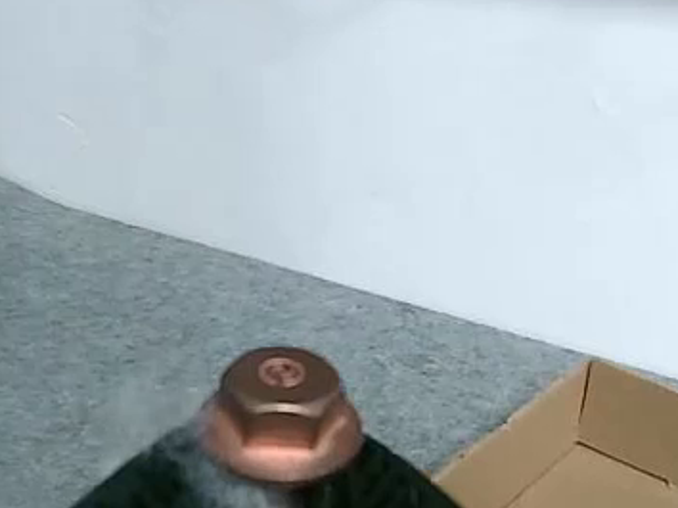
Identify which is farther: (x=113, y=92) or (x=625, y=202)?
(x=113, y=92)

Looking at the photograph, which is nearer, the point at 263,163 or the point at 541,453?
the point at 541,453

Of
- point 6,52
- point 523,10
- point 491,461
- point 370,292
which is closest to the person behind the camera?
point 491,461

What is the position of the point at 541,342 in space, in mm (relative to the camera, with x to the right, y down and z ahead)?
(148, 65, 634)

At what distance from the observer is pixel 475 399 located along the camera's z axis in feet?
1.826

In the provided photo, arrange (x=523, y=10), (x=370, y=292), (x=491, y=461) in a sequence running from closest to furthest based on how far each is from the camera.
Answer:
(x=491, y=461)
(x=523, y=10)
(x=370, y=292)

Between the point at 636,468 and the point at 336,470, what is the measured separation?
0.418 m

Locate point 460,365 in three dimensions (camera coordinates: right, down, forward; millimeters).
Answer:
(84, 77, 596)

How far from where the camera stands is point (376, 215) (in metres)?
0.682

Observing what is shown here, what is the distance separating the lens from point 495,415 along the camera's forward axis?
1.771 feet

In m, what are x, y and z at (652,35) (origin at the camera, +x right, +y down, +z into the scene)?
(0.187, -0.130, 0.522)

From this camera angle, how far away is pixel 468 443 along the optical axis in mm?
508

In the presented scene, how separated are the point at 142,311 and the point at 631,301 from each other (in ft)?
1.151

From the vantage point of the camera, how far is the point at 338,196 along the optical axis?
69.6 cm

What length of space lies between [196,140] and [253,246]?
105 mm

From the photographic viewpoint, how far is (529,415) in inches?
18.03

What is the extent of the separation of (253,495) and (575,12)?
493 millimetres

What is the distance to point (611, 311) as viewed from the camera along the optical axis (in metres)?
0.599

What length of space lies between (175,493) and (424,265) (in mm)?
572

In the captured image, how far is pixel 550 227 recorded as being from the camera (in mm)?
603

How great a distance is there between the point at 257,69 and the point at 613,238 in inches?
12.10

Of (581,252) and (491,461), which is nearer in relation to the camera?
(491,461)

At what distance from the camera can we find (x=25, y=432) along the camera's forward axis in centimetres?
49.7
